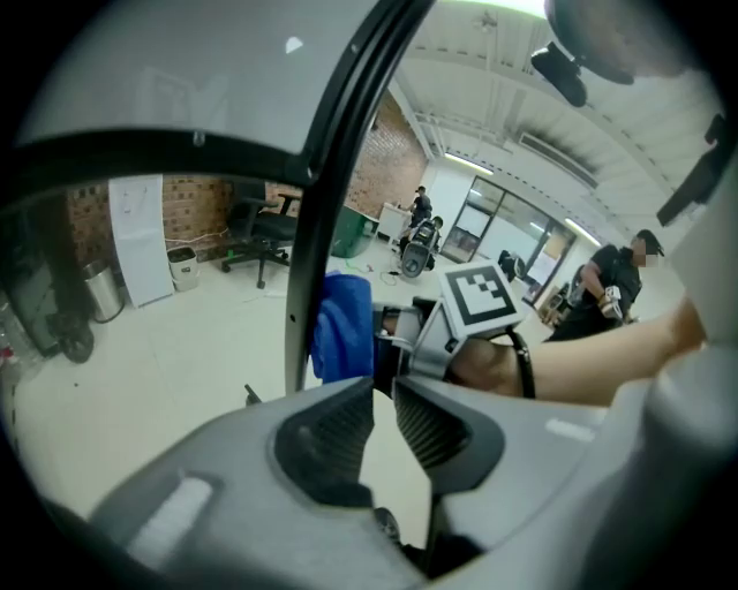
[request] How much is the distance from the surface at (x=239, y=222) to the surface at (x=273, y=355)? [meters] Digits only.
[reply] 0.871
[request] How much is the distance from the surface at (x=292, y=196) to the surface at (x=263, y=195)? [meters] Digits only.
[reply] 0.241
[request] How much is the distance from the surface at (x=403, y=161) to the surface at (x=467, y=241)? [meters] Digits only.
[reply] 2.805
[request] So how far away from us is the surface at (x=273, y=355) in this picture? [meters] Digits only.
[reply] 0.775
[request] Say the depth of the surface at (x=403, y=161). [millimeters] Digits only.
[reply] 2971
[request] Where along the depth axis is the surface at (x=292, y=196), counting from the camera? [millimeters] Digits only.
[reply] 1283
